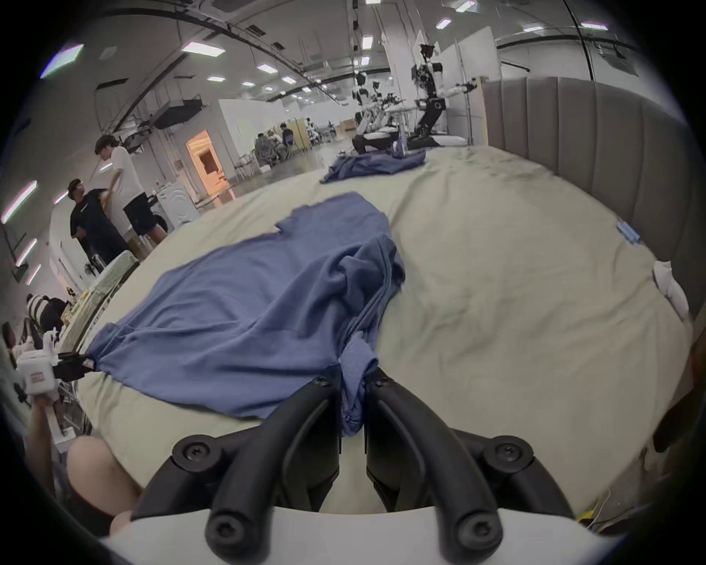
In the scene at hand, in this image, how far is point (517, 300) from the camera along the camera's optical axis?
0.184 metres

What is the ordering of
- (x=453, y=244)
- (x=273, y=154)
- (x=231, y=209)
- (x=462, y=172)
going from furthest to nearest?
(x=273, y=154) → (x=231, y=209) → (x=462, y=172) → (x=453, y=244)

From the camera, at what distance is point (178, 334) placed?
0.768ft

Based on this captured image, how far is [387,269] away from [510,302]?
14.5cm

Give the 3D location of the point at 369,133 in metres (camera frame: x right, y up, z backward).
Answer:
(0.310, 2.757, -3.224)

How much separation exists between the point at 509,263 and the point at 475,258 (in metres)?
0.049

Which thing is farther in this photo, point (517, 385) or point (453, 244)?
point (453, 244)

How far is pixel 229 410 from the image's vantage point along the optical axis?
15.1cm

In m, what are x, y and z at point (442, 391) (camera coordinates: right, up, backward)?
(0.074, -0.089, -0.147)

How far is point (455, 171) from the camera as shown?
1.662 ft

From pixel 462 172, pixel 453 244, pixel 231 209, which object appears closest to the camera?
pixel 453 244

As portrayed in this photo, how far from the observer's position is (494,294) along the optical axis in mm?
198

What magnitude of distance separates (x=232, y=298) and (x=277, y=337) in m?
0.157

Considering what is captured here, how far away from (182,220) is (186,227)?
198.5 cm

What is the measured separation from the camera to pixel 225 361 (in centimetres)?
17.3

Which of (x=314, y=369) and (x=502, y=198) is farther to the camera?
(x=502, y=198)

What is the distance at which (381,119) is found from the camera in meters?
3.157

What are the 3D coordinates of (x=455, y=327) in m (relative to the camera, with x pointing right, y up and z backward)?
(0.099, -0.043, -0.186)

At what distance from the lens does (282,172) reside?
4.372 m

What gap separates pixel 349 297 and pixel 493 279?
17.2 cm

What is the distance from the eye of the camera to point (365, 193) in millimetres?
487

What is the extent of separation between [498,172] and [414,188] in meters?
0.297

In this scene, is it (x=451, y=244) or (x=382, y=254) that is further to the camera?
(x=451, y=244)
